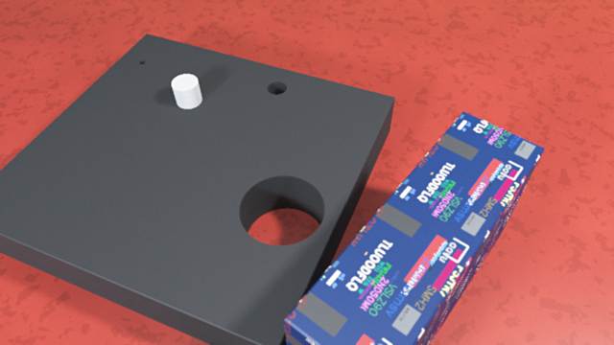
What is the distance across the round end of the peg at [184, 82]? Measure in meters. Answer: 0.017
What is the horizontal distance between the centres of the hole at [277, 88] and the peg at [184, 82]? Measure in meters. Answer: 0.060
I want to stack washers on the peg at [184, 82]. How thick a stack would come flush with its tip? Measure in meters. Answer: 0.016
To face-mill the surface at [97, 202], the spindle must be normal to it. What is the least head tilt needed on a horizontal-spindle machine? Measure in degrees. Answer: 90
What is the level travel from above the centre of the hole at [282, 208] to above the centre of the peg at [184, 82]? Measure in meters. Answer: 0.113
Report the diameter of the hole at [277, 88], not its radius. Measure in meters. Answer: 0.014
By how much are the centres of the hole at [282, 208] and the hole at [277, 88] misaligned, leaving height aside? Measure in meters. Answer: 0.103
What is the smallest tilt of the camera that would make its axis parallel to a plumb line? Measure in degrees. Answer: 40
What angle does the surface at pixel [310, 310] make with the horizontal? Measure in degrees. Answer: 0
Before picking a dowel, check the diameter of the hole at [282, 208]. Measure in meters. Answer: 0.048
